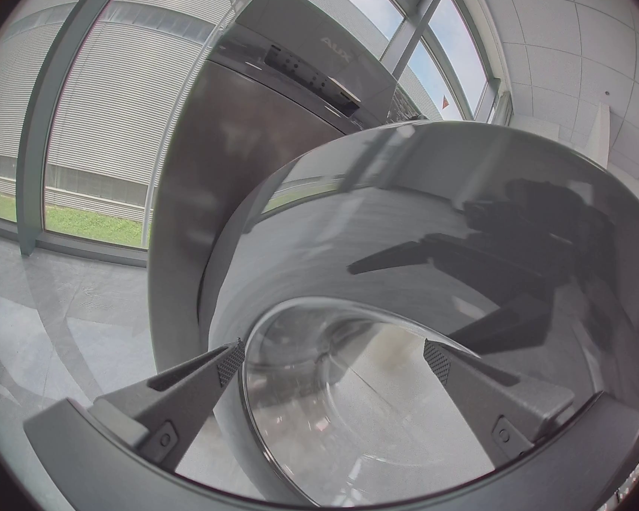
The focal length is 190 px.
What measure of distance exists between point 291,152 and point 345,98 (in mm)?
91

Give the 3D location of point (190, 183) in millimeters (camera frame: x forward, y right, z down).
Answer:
(164, -128, -69)

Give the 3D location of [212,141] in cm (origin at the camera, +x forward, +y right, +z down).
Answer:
(15.4, -10.3, -10.7)

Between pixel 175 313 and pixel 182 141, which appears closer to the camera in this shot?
pixel 182 141

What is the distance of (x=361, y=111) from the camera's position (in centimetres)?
19.7

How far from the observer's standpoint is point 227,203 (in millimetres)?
192

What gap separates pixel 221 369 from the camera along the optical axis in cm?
7.7

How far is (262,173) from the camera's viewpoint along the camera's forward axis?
0.636 feet

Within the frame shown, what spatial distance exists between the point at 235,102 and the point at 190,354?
34.0cm

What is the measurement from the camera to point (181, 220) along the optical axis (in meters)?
0.175

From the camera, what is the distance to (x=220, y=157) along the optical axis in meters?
0.165

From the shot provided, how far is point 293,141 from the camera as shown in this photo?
0.620ft

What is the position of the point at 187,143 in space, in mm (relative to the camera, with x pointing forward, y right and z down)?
(143, -125, -102)

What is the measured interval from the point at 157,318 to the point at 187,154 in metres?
0.207

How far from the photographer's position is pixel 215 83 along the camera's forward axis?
0.125 m

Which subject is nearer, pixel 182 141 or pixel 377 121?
pixel 182 141

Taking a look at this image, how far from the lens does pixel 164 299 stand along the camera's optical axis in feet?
0.656

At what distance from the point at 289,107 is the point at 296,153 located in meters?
0.050

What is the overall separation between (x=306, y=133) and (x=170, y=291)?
0.244 metres

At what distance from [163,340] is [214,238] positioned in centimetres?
17.6
